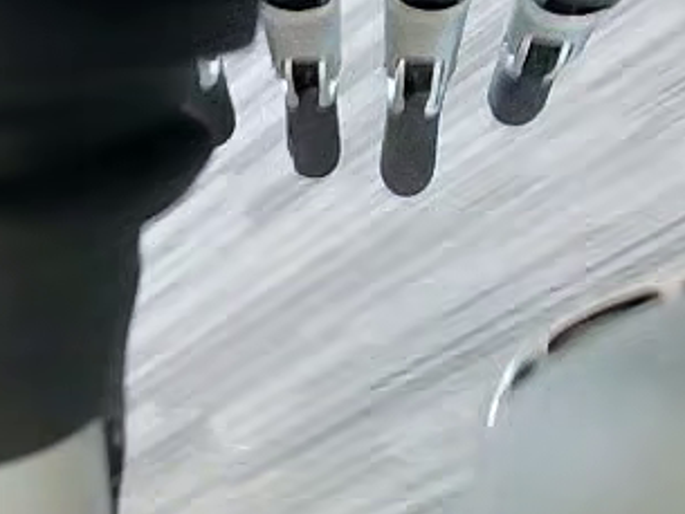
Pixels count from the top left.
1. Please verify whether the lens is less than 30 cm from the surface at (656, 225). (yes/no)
No
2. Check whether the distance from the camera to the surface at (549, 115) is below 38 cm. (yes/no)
No
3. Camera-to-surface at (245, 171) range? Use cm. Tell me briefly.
I'd say 78.0 cm.
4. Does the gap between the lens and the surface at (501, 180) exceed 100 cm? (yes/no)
No
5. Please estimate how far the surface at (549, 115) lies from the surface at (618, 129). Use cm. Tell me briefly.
About 6.0 cm apart.
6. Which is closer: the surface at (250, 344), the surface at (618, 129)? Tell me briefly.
That's the surface at (618, 129).
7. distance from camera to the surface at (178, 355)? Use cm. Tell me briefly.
The depth is 82.1 cm.
